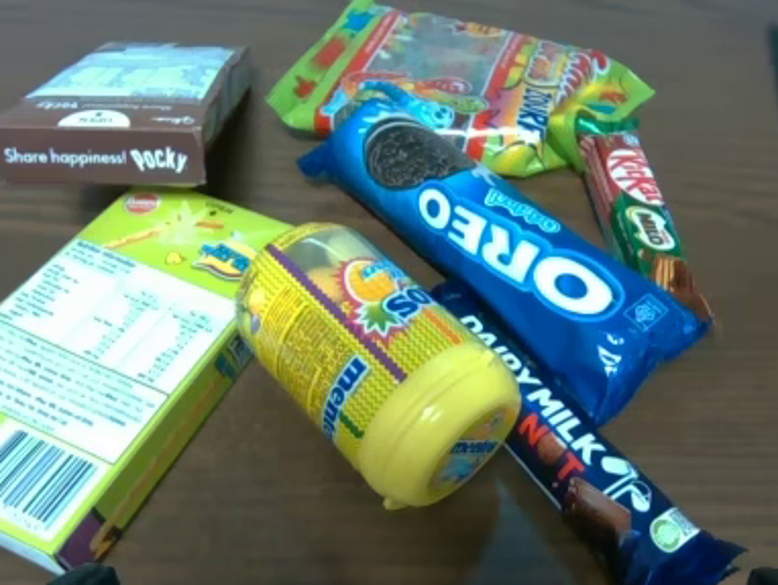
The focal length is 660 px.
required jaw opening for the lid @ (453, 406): 5.2 centimeters
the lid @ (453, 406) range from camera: 18.4 centimeters
